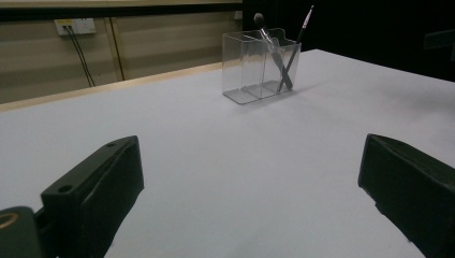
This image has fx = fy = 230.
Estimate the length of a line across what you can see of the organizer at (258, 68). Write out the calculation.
True size: about 13.2 cm
Edge pixels: (222, 66), (296, 66)
Apparent size = 296 - 222 = 74 px
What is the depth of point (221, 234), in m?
0.186
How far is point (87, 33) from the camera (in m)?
1.220
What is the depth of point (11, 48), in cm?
106.3
